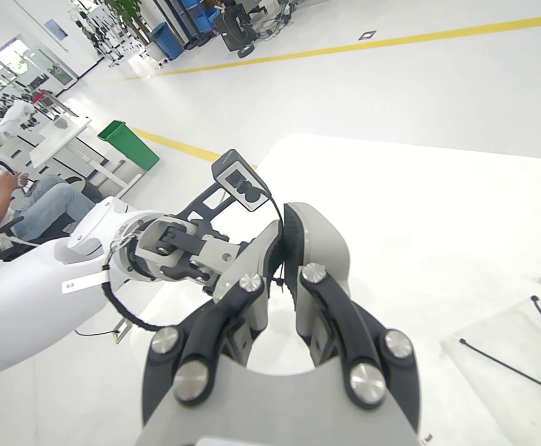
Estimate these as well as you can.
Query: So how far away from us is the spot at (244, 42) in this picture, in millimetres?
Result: 3186 millimetres
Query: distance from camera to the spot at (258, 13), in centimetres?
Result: 359.3 centimetres
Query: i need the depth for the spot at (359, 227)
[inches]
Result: 14.6 inches
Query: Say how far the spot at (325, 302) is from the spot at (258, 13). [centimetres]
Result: 486.3 centimetres
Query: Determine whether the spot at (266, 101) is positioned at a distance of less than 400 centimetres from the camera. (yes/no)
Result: Yes
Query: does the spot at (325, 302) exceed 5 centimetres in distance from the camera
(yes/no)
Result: Yes
